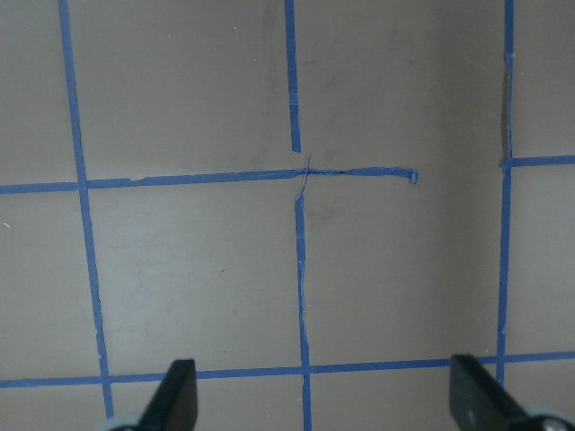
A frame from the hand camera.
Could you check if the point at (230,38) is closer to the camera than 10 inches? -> no
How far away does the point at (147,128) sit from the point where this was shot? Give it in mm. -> 467
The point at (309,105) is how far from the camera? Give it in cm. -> 46.4
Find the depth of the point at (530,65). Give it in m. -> 0.458
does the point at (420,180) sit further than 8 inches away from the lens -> yes
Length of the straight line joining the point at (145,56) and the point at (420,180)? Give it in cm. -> 33.6
